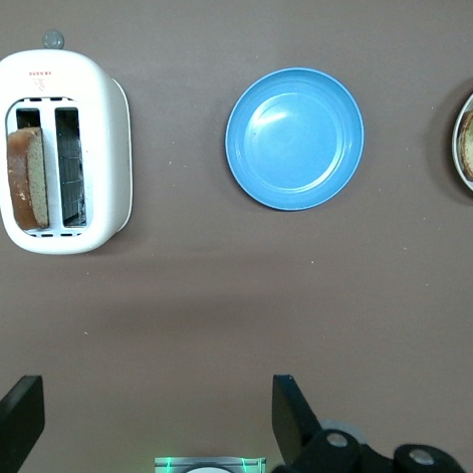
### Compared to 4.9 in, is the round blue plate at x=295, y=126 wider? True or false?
true

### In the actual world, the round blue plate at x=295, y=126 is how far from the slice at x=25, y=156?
14.9 in

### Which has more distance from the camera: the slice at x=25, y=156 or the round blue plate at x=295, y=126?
the round blue plate

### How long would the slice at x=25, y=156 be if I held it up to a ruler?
3.8 in

